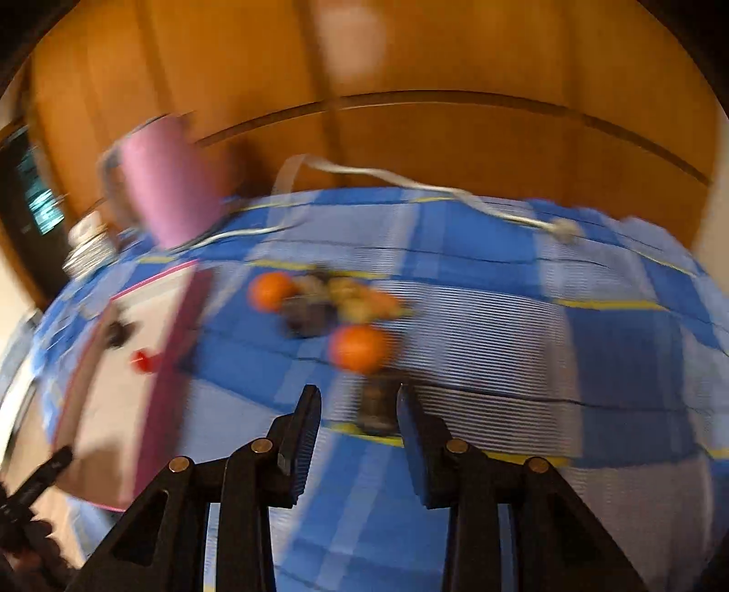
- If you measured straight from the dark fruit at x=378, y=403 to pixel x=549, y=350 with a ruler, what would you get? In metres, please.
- 0.151 metres.
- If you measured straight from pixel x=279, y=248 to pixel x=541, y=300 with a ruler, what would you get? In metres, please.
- 0.311 metres.
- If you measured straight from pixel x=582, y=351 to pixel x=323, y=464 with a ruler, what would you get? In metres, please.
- 0.227 metres.
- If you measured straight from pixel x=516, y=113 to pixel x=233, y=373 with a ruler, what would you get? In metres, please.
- 0.492 metres.
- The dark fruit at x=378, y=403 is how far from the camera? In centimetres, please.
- 16.7 centimetres.
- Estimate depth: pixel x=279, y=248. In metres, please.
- 0.346 metres.
